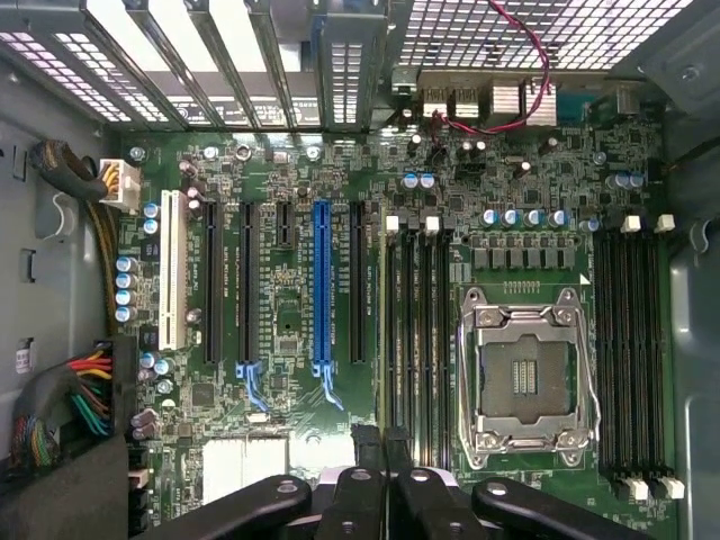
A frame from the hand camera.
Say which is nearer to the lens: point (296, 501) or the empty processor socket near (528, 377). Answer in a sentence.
The nearer to the camera, of point (296, 501) and the empty processor socket near (528, 377), is point (296, 501).
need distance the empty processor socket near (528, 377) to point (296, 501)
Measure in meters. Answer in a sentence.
Going straight from the empty processor socket near (528, 377) to point (296, 501) covers 0.198 metres.
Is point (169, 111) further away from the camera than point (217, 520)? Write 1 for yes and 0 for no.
1
